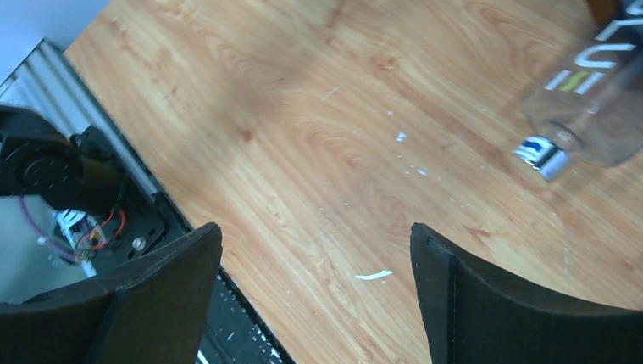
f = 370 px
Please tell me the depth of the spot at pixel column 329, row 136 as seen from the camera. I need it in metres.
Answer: It's about 0.384 metres away.
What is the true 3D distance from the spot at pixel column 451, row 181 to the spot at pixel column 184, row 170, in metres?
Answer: My estimate is 0.300 metres.
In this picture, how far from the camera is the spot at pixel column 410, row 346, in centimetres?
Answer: Looks like 31.3 centimetres.
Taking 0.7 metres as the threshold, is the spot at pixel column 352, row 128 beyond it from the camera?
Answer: No
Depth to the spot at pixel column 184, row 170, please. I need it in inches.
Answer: Maybe 17.0 inches.
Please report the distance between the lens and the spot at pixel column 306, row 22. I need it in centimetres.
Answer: The spot at pixel column 306, row 22 sits about 42.9 centimetres away.
